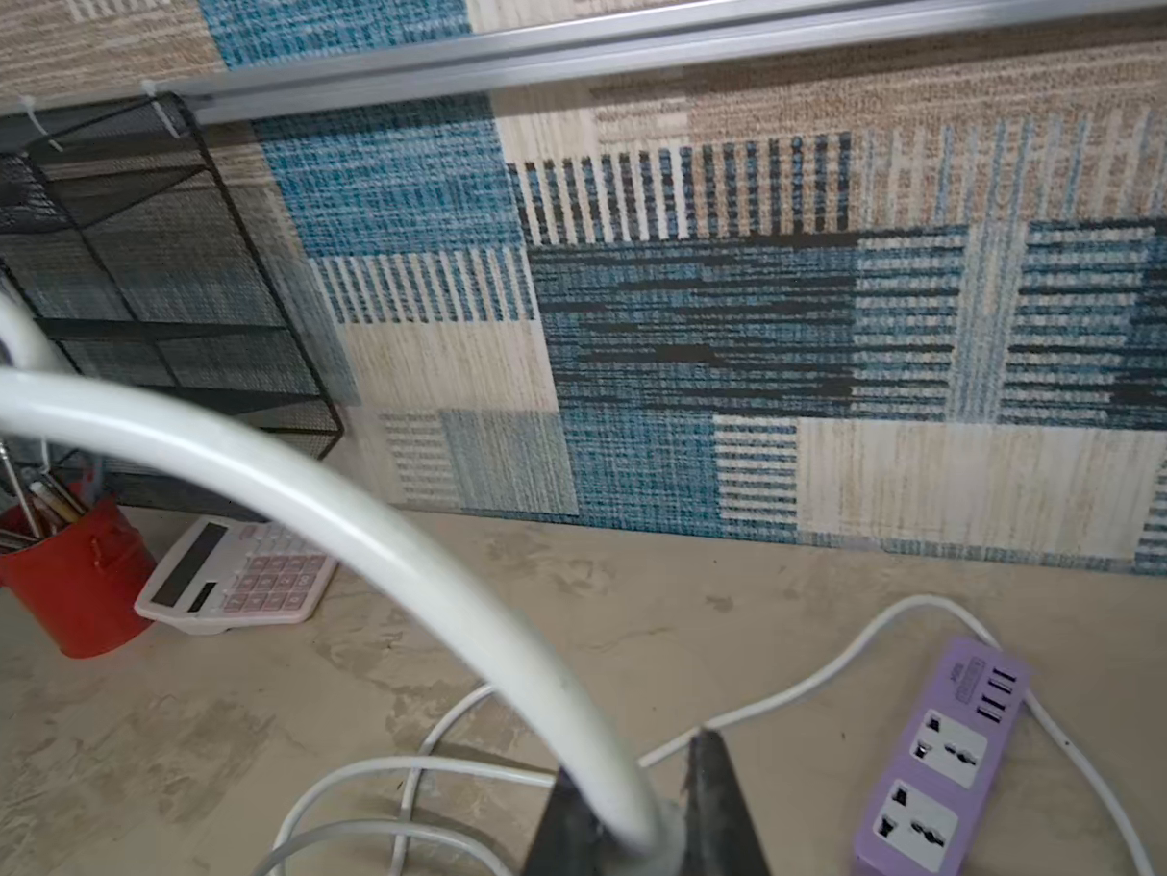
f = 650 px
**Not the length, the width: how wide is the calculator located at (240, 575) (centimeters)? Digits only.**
15.3

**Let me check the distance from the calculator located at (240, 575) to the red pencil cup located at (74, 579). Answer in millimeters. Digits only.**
119

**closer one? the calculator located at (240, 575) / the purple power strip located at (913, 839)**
purple power strip

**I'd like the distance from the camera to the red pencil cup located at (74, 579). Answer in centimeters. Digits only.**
54.0

